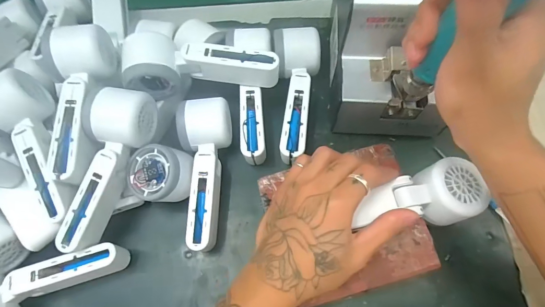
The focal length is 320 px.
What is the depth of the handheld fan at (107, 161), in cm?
32.5
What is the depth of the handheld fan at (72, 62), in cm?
32.7
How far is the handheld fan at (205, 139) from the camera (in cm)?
34.9
